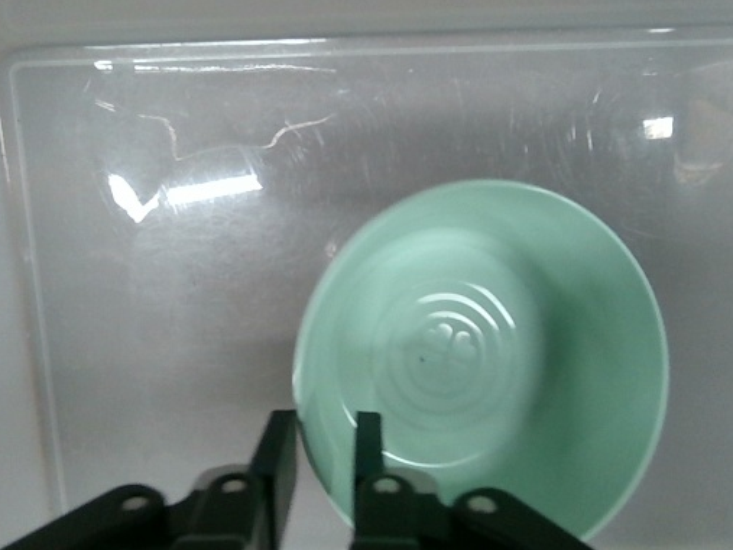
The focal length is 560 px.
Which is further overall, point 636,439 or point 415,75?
point 415,75

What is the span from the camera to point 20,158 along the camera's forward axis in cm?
20.7

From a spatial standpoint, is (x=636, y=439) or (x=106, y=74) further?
(x=106, y=74)

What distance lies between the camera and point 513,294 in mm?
206

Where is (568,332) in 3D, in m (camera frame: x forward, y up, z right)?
(0.199, -0.020, 0.071)

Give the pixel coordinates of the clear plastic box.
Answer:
(182, 335)

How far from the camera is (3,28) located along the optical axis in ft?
0.630

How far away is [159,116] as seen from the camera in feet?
0.676

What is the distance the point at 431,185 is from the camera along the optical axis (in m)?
0.213

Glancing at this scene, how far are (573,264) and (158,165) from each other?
154 millimetres

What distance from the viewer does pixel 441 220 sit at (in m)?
0.193

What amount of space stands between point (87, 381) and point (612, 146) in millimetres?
226

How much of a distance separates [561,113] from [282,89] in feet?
0.343

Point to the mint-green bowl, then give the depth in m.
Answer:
[483, 335], 0.211 m

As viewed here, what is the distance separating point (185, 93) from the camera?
0.204m

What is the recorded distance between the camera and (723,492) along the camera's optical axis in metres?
0.238

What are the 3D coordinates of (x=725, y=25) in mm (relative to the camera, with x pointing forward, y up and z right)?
(199, 90, 130)

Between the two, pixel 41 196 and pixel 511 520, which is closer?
pixel 511 520
